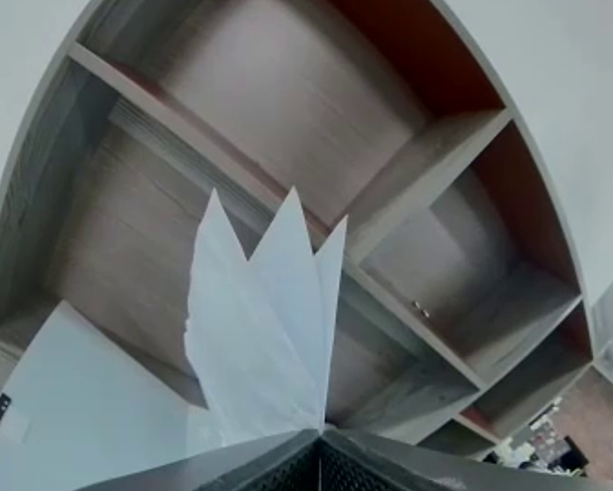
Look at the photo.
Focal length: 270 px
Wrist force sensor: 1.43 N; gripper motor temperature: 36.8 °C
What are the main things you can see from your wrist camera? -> Wooden shelves, white paper-like sheets, dark gripper, clutter at lower right
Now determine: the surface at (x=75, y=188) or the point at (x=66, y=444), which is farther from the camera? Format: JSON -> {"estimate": "surface at (x=75, y=188)"}
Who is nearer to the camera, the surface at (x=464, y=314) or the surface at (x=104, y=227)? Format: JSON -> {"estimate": "surface at (x=104, y=227)"}
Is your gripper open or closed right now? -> My gripper looks closed, with its two dark fingers meeting at the bottom of the view.
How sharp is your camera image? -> Somewhat soft, with wide-angle distortion
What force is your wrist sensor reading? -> My wrist force sensor reads 1.43 N.
